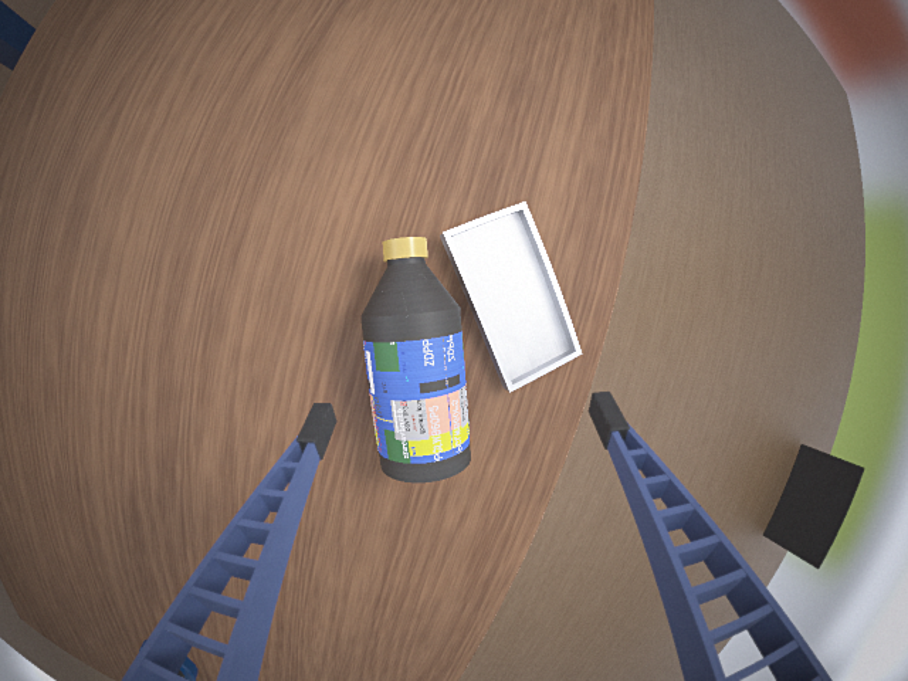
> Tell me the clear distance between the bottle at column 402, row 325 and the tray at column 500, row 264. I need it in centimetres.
1.8
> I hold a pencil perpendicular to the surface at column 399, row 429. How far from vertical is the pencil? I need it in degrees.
31
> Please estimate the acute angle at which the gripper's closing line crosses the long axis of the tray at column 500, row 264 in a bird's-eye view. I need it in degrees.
69
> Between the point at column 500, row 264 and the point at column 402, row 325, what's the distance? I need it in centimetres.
11.2
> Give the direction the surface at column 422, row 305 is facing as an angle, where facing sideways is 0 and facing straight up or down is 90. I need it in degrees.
56
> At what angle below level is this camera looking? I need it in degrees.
76
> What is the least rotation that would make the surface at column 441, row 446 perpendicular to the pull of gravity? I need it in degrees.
15
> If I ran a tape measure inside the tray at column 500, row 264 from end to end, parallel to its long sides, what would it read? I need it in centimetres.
12.6
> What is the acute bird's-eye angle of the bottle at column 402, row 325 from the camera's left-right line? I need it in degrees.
85
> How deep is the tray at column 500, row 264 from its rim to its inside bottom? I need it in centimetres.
1.1
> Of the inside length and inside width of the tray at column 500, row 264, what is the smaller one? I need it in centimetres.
6.3
